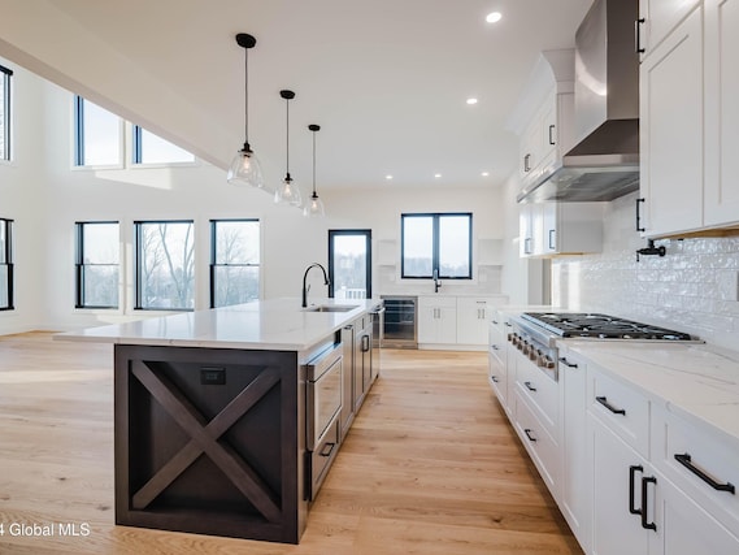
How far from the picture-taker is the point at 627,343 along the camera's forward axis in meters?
1.72

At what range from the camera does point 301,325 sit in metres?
2.18

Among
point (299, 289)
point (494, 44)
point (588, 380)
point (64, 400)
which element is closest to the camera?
point (588, 380)

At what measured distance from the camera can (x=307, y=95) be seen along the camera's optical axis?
3.19 metres

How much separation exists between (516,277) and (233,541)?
4787 mm

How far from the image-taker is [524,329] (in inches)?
94.3

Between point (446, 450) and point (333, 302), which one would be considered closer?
point (446, 450)

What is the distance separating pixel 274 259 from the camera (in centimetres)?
703

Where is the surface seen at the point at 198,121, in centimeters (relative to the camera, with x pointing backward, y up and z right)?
(-352, 147, -161)

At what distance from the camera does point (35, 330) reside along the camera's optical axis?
7379 millimetres

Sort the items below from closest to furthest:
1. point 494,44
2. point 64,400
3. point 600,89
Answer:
1. point 600,89
2. point 494,44
3. point 64,400

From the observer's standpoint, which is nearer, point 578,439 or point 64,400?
point 578,439

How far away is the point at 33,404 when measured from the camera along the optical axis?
11.2ft

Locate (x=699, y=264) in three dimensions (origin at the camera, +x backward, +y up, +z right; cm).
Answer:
(-176, 6, 157)

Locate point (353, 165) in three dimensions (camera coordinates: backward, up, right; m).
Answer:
(-5.30, 1.59, -0.22)

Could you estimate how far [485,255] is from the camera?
20.9 ft

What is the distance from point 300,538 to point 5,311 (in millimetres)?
8228

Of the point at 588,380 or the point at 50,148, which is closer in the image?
the point at 588,380

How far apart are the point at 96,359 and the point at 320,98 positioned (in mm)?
4583

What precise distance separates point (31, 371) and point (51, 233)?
14.6 ft

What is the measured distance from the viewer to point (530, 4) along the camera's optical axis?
2.07m

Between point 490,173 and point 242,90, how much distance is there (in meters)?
3.78

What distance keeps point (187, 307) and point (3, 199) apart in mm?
3710
